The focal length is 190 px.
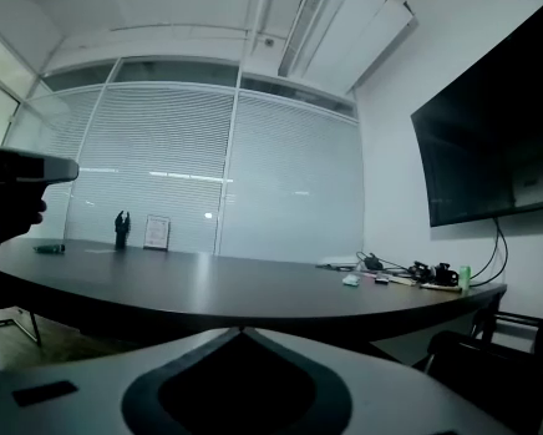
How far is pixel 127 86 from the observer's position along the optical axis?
128.4 cm

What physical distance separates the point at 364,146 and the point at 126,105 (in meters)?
2.30

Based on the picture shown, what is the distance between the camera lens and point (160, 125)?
1340mm

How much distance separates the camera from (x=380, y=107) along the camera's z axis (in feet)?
5.24

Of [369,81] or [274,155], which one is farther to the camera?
[369,81]

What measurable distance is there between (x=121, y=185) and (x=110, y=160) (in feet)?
0.86

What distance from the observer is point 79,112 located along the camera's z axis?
1116 millimetres

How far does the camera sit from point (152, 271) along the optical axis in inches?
16.28

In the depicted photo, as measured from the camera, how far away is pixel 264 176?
1515mm

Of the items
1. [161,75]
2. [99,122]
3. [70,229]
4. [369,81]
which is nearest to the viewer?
[70,229]

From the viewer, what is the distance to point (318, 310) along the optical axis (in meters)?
0.28

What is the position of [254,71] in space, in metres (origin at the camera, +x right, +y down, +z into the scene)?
(-0.117, -1.462, 1.654)

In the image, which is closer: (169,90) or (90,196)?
(90,196)

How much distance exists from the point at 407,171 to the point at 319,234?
84.8cm

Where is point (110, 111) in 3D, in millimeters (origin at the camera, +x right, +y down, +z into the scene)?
(-1400, -1014, 1217)

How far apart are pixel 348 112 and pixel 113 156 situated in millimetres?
2363

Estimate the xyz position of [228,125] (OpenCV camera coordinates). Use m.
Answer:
(-0.346, -0.796, 1.512)

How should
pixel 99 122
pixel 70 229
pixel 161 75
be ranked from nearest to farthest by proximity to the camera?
pixel 70 229, pixel 99 122, pixel 161 75

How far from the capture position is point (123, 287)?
236 mm

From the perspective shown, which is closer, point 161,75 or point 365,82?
point 161,75

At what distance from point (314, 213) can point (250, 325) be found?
1438 millimetres

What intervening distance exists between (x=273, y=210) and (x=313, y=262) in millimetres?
538

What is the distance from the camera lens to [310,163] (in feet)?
5.42
